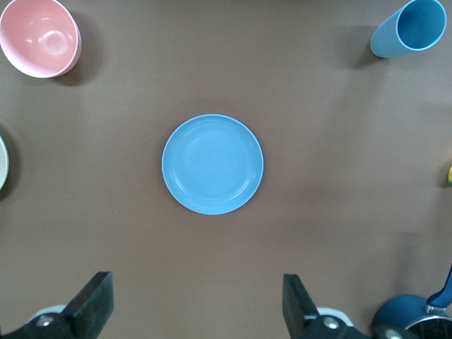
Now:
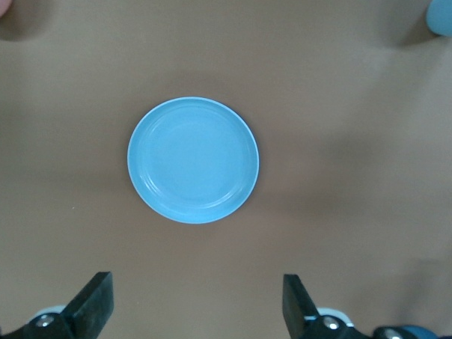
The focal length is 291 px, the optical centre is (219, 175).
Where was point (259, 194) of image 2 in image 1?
[265, 188]
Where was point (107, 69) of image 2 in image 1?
[144, 100]
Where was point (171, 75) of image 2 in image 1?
[192, 100]
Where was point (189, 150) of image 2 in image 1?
[208, 156]
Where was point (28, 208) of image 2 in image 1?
[80, 215]
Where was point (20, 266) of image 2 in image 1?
[70, 269]
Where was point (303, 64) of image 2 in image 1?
[288, 85]
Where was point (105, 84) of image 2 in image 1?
[142, 111]
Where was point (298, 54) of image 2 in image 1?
[284, 78]
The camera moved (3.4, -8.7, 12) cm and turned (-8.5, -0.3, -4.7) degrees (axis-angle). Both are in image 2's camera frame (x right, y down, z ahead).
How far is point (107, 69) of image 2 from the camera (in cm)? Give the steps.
Match in image 1: (144, 100)
Lens distortion: small
Without the rotation = (144, 100) rotated by (8.5, 0.3, 4.7) degrees = (150, 46)
Parallax in x = 150 - 107 = 43 px
Pixels from centre = 150 - 219 = -69 px
Depth = (focal length · move right - pixels from centre · move ahead) / parallax = (291 · 3.4 - (-69) · 12) / 43 = (989.4 - (-828)) / 43 = 1817.4 / 43 = 42.3 cm
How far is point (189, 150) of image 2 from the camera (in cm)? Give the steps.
Match in image 1: (208, 156)
Lens distortion: small
Without the rotation = (208, 156) rotated by (8.5, 0.3, 4.7) degrees = (213, 111)
Parallax in y = 111 - 150 = -39 px
Pixels from centre = 111 - 175 = -64 px
Depth = (focal length · move down - pixels from centre · move ahead) / parallax = (291 · (-8.7) - (-64) · 12) / (-39) = (-2531.7 - (-768)) / (-39) = -1763.7 / (-39) = 45.2 cm
